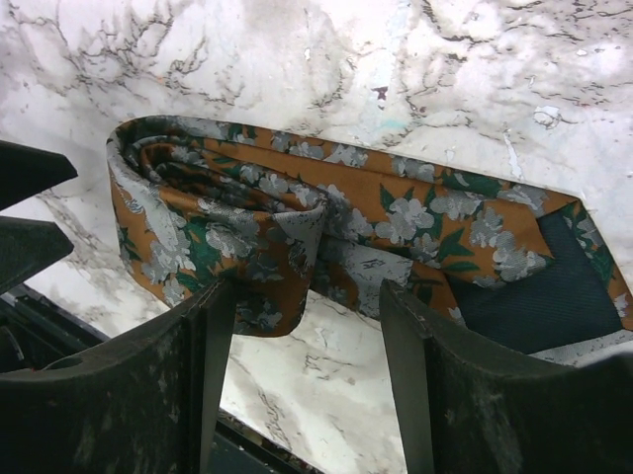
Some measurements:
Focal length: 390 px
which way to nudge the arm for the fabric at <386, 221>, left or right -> right
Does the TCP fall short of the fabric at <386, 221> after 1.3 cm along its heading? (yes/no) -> yes
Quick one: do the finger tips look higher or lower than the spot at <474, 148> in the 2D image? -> lower
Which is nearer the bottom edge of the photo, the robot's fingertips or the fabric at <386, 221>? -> the robot's fingertips
